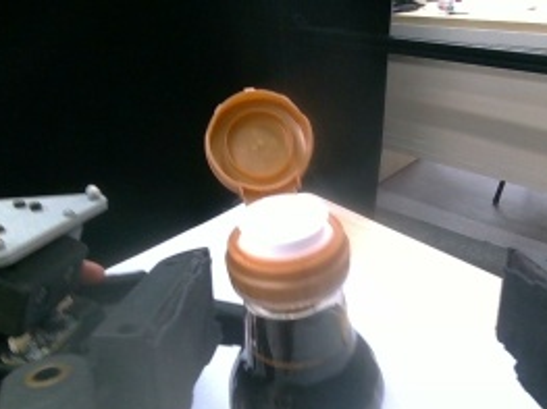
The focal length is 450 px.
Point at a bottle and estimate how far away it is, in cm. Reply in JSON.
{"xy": [304, 380], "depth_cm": 15.4}
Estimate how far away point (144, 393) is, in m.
0.070
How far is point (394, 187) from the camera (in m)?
2.051
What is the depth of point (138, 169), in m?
1.018
